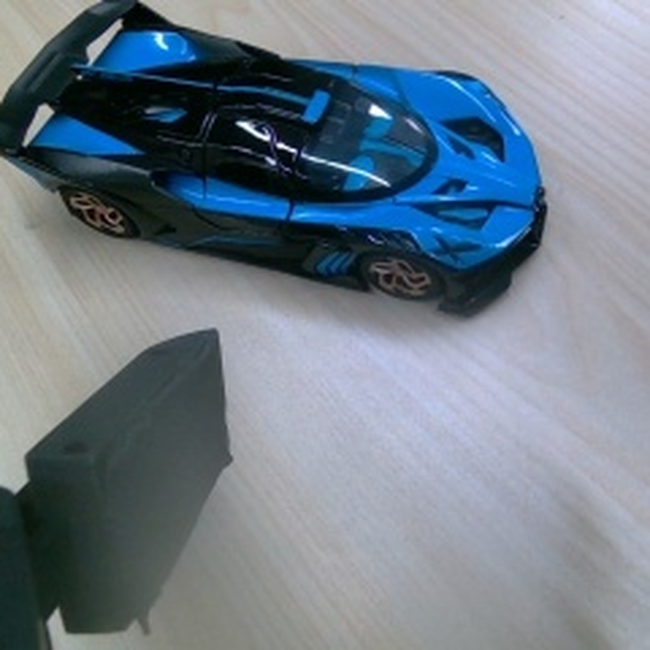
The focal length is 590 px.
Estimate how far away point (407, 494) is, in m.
0.137
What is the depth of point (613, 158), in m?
0.186
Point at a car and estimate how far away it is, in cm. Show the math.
Location: (342, 171)
Edges: (7, 93), (546, 213)
Size in the image = sqrt((546 - 7)**2 + (213 - 93)**2) = 552 px
Real size ~ 14.8 cm
Depth = focal length * real size / size in the image = 590 * 14.8 / 552 = 15.8 cm
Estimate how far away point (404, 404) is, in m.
0.147
